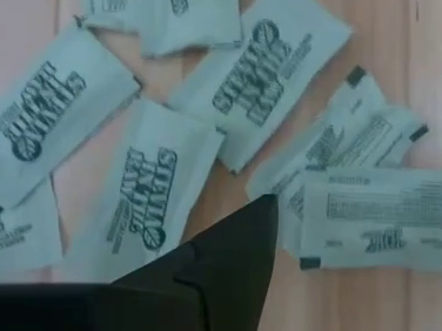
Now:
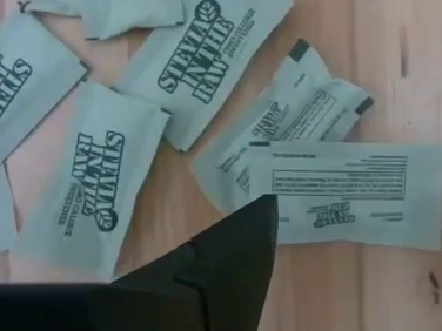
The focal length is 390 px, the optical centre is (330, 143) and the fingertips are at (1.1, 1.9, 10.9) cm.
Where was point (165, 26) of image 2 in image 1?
[222, 46]
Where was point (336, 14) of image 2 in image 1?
[393, 43]
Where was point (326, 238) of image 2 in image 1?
[377, 264]
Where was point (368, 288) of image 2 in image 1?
[416, 314]
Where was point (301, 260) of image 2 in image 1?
[351, 285]
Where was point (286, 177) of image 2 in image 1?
[340, 202]
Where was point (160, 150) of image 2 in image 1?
[214, 170]
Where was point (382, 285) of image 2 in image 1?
[429, 313]
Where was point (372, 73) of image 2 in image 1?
[425, 102]
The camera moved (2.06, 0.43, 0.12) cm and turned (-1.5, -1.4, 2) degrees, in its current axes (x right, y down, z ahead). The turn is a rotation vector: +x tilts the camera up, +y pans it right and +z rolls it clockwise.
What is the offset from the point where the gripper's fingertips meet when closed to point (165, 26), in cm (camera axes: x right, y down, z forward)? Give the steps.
In image 1: (222, 46)
Lens distortion: small
Without the rotation = (222, 46) rotated by (1.5, 1.4, -2) degrees = (228, 39)
Disparity in x = 228 − 165 = 63 px
Pixels from centre = 228 − 330 = -102 px
Depth = (focal length × move right − pixels from centre × move ahead) / disparity = (390 × 2.06 − (-102) × 0.12) / 63 = (803.4 − (-12.24)) / 63 = 815.64 / 63 = 12.9 cm
Right of the camera = (x − centre x) × depth / focal length = (165 − 330) × 12.9 / 390 = -5.5 cm
Down from the camera = (y − centre y) × depth / focal length = (26 − 143) × 12.9 / 390 = -3.9 cm
From the fingertips = (right, down, depth) − fingertips = (-5.5, -3.9, 12.9) − (1.1, 1.9, 10.9) = (-6.6, -5.8, 2.0) cm
Between the fingers? no
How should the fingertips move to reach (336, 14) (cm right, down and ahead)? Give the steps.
In image 1: (393, 43)
Lens distortion: small
Without the rotation = (393, 43) rotated by (1.5, 1.4, -2) degrees = (400, 29)
Disparity in x = 400 − 336 = 64 px
Pixels from centre = 400 − 330 = 70 px
Depth = (focal length × move right − pixels from centre × move ahead) / disparity = (390 × 2.06 − 70 × 0.12) / 64 = (803.4 − 8.4) / 64 = 795 / 64 = 12.4 cm
Right of the camera = (x − centre x) × depth / focal length = (336 − 330) × 12.4 / 390 = 0.2 cm
Down from the camera = (y − centre y) × depth / focal length = (14 − 143) × 12.4 / 390 = -4.1 cm
From the fingertips = (right, down, depth) − fingertips = (0.2, -4.1, 12.4) − (1.1, 1.9, 10.9) = (-0.9, -6.0, 1.5) cm
Between the fingers? no
